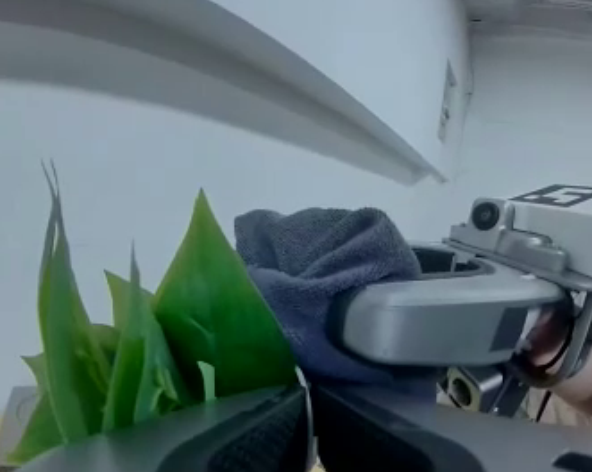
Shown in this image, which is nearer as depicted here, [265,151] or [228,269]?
[228,269]

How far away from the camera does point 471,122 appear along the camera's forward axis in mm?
2176

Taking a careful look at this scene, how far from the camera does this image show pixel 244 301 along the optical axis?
99 mm

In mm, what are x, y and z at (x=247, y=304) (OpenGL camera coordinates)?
(-18, -26, -99)

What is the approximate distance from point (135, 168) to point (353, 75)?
622 millimetres

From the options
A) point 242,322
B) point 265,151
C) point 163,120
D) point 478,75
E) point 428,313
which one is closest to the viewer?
point 428,313

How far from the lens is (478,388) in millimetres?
118

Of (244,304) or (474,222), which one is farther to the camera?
(474,222)

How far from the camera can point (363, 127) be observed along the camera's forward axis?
108.5 centimetres

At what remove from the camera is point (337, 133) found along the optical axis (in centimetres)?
100.0

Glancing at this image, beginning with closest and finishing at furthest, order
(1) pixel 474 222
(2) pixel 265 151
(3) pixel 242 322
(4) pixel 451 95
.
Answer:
(3) pixel 242 322
(1) pixel 474 222
(2) pixel 265 151
(4) pixel 451 95

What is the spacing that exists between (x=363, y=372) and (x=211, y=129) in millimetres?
637

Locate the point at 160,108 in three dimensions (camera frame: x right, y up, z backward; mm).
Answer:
(-277, 263, -495)

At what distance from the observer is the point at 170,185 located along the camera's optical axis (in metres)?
0.559

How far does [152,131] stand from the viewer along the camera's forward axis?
1.632 feet

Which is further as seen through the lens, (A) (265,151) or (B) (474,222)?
(A) (265,151)

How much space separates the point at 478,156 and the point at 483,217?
2.643 m

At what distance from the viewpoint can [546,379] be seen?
99 millimetres

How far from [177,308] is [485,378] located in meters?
0.163

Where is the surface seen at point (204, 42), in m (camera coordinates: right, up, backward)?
(-0.198, 0.422, -0.504)

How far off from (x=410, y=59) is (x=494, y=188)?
1.681 meters

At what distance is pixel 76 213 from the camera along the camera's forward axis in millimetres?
419

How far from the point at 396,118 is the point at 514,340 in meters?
1.104
